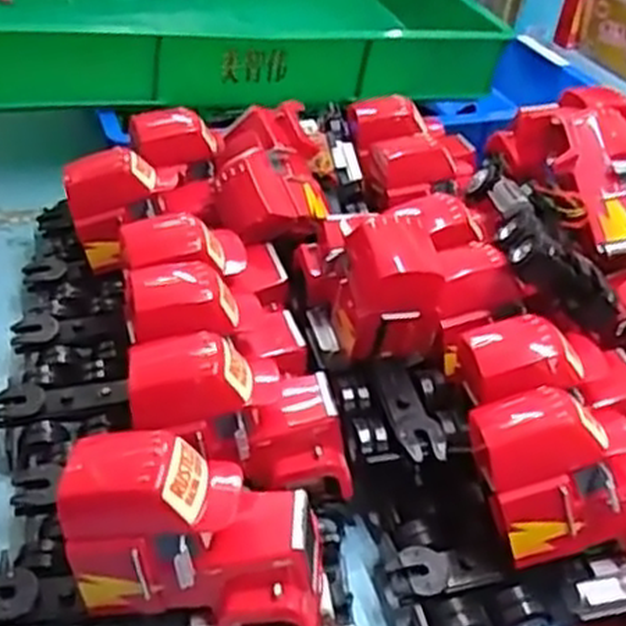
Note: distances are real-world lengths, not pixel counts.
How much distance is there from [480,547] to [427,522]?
33mm

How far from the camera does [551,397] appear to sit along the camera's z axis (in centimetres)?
47.9

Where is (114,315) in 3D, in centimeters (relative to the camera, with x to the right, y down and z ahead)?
(-14.5, 0.1, 61.8)

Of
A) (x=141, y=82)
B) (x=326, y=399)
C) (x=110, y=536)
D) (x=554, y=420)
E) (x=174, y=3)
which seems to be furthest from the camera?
(x=174, y=3)

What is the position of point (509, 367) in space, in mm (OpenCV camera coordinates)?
(115, 32, 507)

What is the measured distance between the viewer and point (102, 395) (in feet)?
1.82

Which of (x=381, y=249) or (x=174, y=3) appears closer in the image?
(x=381, y=249)

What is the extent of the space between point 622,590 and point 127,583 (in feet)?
0.89

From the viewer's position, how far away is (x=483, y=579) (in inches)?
18.94

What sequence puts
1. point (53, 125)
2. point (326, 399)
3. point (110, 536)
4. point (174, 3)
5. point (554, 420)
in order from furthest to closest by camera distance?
point (174, 3) → point (53, 125) → point (326, 399) → point (554, 420) → point (110, 536)

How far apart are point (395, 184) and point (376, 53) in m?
0.20

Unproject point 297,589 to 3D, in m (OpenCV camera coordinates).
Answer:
(-0.008, 0.133, 0.415)

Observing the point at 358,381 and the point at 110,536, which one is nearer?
the point at 110,536

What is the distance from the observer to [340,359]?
0.56 meters

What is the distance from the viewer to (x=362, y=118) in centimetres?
76.8

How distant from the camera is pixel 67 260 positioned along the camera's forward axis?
676mm

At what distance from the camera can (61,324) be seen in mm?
607

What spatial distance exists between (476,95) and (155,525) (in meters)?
0.65

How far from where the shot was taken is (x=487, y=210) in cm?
66.7

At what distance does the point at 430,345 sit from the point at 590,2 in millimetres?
846

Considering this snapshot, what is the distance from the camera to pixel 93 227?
626 millimetres

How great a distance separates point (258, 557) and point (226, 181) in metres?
0.31
